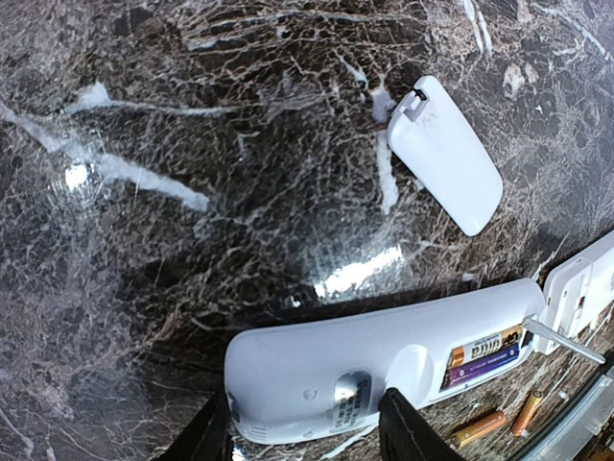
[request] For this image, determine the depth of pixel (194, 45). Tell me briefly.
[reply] Around 7.0 cm.
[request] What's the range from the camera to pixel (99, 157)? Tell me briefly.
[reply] 7.1 cm, roughly.
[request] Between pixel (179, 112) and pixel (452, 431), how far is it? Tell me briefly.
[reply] Around 21.1 cm.
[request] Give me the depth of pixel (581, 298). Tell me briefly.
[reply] About 14.3 cm.
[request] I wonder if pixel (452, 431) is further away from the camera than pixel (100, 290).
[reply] yes
